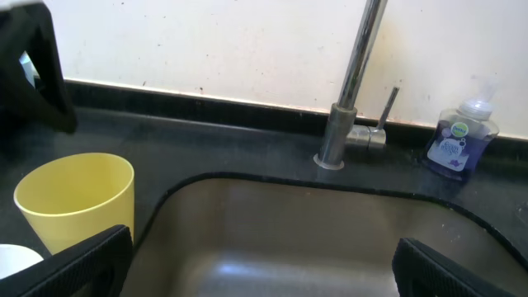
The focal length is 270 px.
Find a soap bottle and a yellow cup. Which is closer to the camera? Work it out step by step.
Soap bottle: pixel (466, 131), depth ≈ 39.7 cm
Yellow cup: pixel (74, 195), depth ≈ 23.0 cm
Compare the depths: 23.0 < 39.7
Closer to the camera: yellow cup
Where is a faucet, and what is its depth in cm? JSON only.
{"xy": [343, 133], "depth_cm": 37.4}
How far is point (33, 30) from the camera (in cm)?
15.2
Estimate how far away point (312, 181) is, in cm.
37.1
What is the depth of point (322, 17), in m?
0.404
